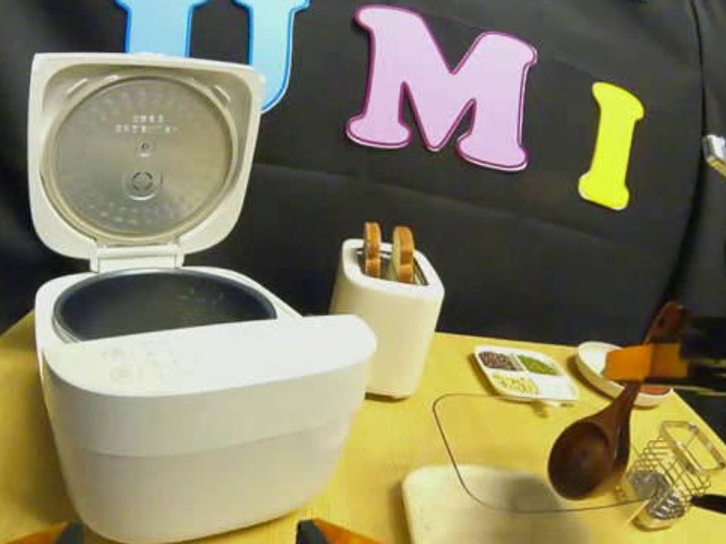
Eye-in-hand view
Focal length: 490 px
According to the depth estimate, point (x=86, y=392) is 0.208 m from the camera.
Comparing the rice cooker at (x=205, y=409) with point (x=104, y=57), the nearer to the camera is the rice cooker at (x=205, y=409).
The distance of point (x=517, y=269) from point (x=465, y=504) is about 0.580 m.
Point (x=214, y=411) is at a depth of 0.243 m.
